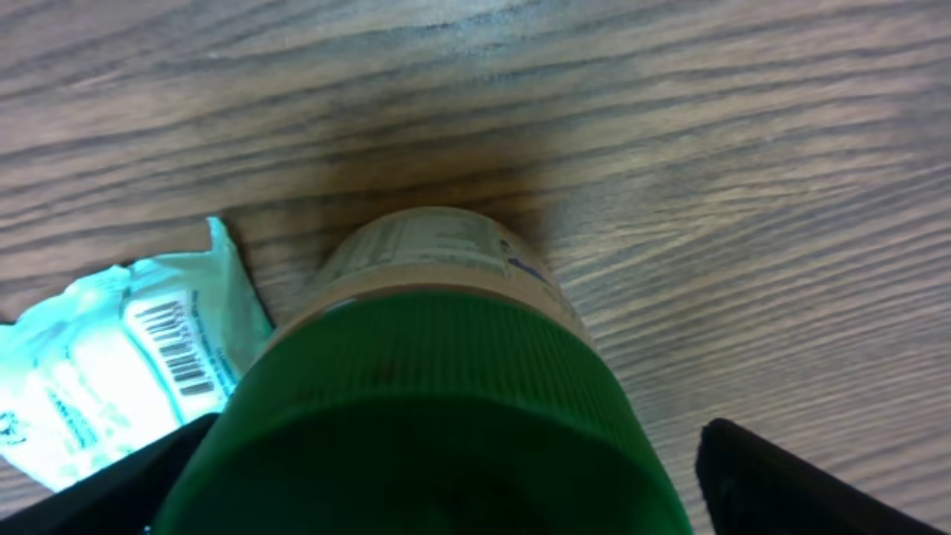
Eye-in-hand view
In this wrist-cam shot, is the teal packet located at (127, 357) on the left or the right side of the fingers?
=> Left
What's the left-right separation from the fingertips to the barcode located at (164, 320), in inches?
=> Left: 2.8 inches
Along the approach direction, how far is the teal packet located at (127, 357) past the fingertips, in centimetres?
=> 2.1 centimetres
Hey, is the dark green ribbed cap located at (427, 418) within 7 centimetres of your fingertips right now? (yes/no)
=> Yes
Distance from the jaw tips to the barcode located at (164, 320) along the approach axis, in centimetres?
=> 2.3 centimetres
